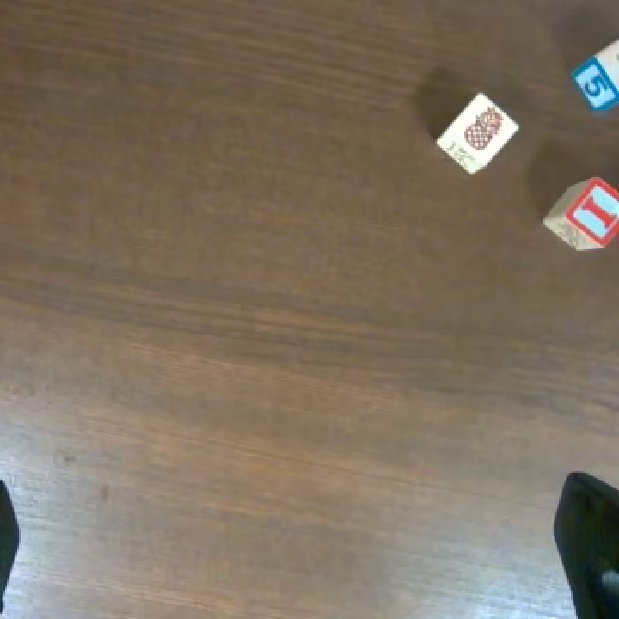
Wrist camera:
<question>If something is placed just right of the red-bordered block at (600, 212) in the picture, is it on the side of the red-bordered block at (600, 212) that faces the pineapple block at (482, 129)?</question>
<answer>No.</answer>
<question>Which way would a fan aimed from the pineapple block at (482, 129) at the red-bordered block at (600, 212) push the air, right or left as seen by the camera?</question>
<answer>Right.</answer>
